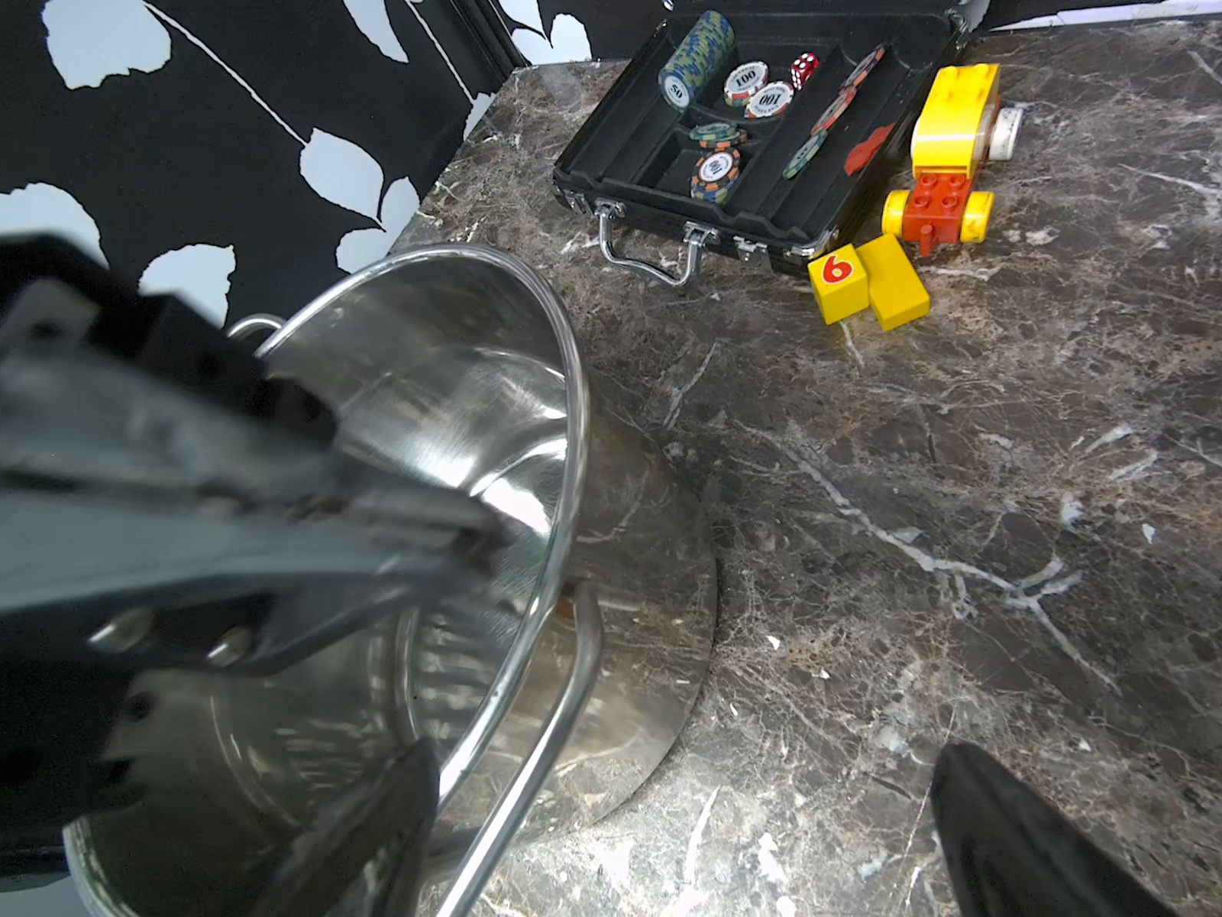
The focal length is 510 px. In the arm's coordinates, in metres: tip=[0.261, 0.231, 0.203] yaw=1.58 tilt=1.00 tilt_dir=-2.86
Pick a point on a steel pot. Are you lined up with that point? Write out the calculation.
Steel pot: at (438, 348)
Where the gripper would land, going straight down: (832, 762)
Error right in the picture ≈ -0.167 m
Error up in the picture ≈ 0.187 m
Picture right, in the arm's axes = (cos(yaw), sin(yaw)) = (cos(1.58), sin(1.58)) = (-0.009, 1.000)
Picture up, in the arm's axes = (-sin(yaw), cos(yaw)) = (-1.000, -0.009)
Move = error right × picture right + error up × picture up = -0.167 × (-0.009, 1.000) + 0.187 × (-1.000, -0.009) = (-0.185, -0.169) m
New position = tip + move = (0.261, 0.231) + (-0.185, -0.169) = (0.076, 0.062) m
Distance to move = √((-0.185)² + (-0.169)²) = 0.251 m
Lined up (within 0.02 m)? 0.251 ≥ 0.02, so no
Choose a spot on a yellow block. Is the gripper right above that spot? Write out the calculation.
Yellow block: at (896, 291)
Where the gripper would land, going straight down: (832, 762)
Error right in the picture ≈ 0.074 m
Error up in the picture ≈ 0.241 m
Picture right, in the arm's axes = (cos(yaw), sin(yaw)) = (cos(1.58), sin(1.58)) = (-0.009, 1.000)
Picture up, in the arm's axes = (-sin(yaw), cos(yaw)) = (-1.000, -0.009)
Move = error right × picture right + error up × picture up = 0.074 × (-0.009, 1.000) + 0.241 × (-1.000, -0.009) = (-0.242, 0.072) m
New position = tip + move = (0.261, 0.231) + (-0.242, 0.072) = (0.019, 0.303) m
Distance to move = √((-0.242)² + 0.072²) = 0.252 m
Lined up (within 0.02 m)? 0.252 ≥ 0.02, so no
